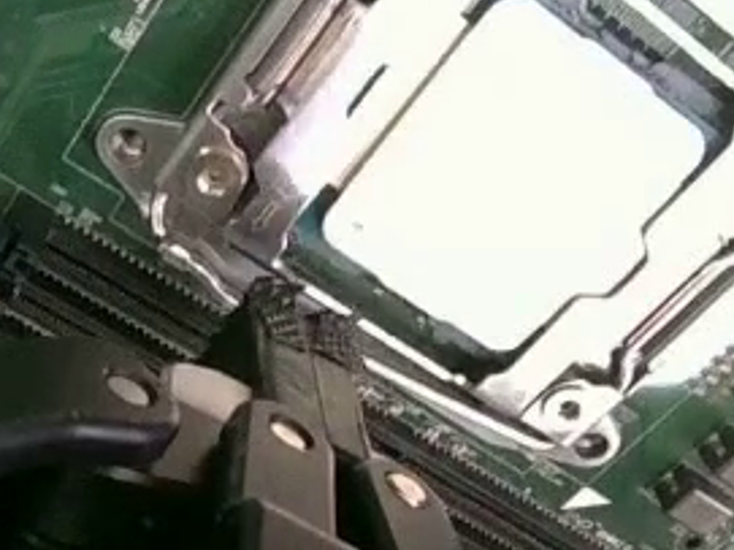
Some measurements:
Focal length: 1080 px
What depth does the camera see point <648, 483> at?
Answer:
About 19.6 centimeters.
Point <570, 369> nearer to the lens than point <212, 144>? Answer yes or no.
Answer:
No.
Of the two, point <31, 201> and point <98, 375>, which one is farther back?
Answer:
Point <31, 201>.
Tell me the distance from the viewpoint to point <445, 285>.
Answer:
About 16.6 centimeters.
